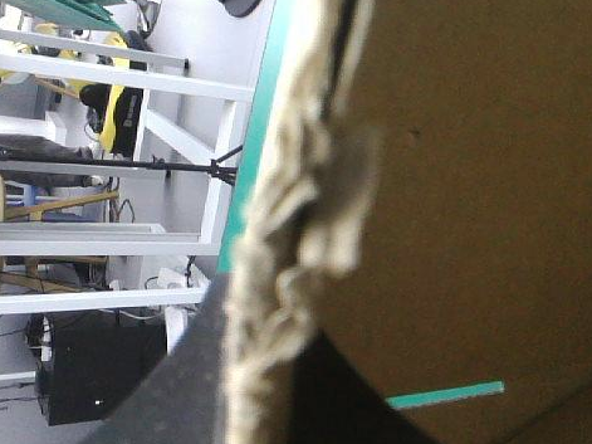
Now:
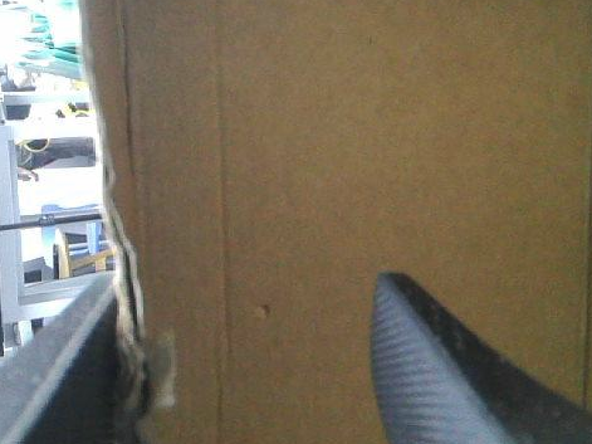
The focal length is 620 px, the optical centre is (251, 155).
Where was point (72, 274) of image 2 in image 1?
[6, 221]
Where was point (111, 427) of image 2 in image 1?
on the gripper
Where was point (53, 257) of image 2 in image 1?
out of view
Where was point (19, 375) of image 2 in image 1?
on the gripper
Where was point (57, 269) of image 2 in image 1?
out of view
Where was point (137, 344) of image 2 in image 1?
moved
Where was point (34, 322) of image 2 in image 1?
out of view
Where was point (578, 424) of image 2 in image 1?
on the gripper
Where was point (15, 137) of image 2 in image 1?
out of view
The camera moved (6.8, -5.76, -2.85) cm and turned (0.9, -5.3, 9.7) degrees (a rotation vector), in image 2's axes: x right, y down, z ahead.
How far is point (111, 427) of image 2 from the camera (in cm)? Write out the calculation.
In image 1: it moves with the camera, so can't triangulate
Depth ≈ 10.3 cm
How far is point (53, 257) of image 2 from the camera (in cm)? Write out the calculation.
In image 1: out of view, so can't triangulate
Depth ≈ 355.5 cm
